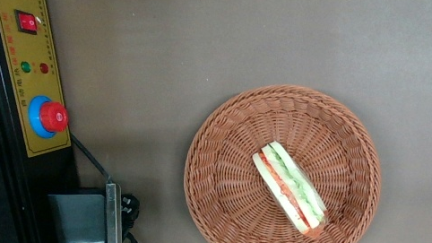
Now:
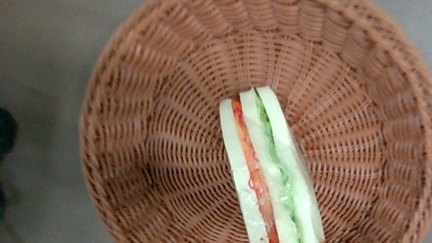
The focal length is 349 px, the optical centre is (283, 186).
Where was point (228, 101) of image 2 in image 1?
[257, 154]
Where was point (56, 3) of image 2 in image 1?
[151, 129]
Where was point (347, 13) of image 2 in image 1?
[304, 98]
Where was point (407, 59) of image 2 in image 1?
[339, 110]
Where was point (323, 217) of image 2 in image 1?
[324, 200]
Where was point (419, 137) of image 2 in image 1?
[359, 144]
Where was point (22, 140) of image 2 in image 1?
[143, 208]
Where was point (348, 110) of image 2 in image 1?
[320, 140]
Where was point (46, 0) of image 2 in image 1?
[145, 129]
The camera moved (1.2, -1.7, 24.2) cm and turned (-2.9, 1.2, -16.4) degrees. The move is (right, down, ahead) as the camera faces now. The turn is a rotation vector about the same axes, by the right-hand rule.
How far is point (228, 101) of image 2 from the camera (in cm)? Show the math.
Match in image 1: (257, 154)
Lens distortion: small
Without the rotation = (257, 154) rotated by (2.9, -1.2, 16.4) degrees = (262, 129)
Disparity in x = 262 - 228 = 34 px
Pixels from centre = 262 - 283 = -21 px
Depth = (focal length · move right - pixels from centre · move ahead) / disparity = (349 · 1.2 - (-21) · 24.2) / 34 = (418.8 - (-508.2)) / 34 = 927 / 34 = 27.3 cm
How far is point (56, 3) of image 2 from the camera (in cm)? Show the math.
Match in image 1: (151, 129)
Lens distortion: small
Without the rotation = (151, 129) rotated by (2.9, -1.2, 16.4) degrees = (166, 74)
Disparity in x = 166 - 56 = 110 px
Pixels from centre = 166 - 283 = -117 px
Depth = (focal length · move right - pixels from centre · move ahead) / disparity = (349 · 1.2 - (-117) · 24.2) / 110 = (418.8 - (-2831.4)) / 110 = 3250.2 / 110 = 29.5 cm
